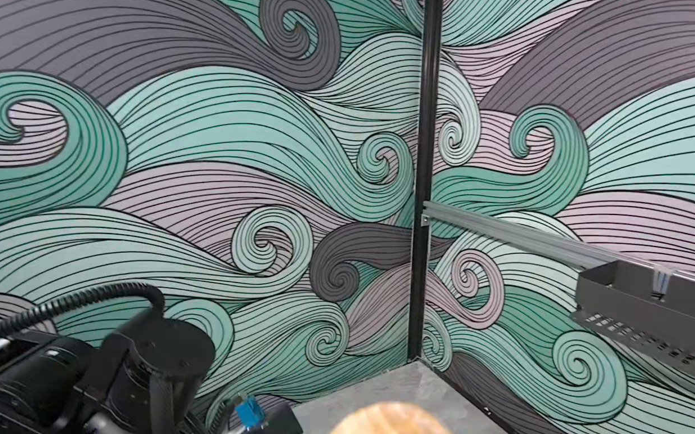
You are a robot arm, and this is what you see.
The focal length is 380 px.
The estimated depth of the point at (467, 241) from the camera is 86.4 cm.
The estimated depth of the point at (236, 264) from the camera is 78.2 cm.
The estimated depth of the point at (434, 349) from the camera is 98.9 cm.
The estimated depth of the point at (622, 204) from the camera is 55.1 cm.
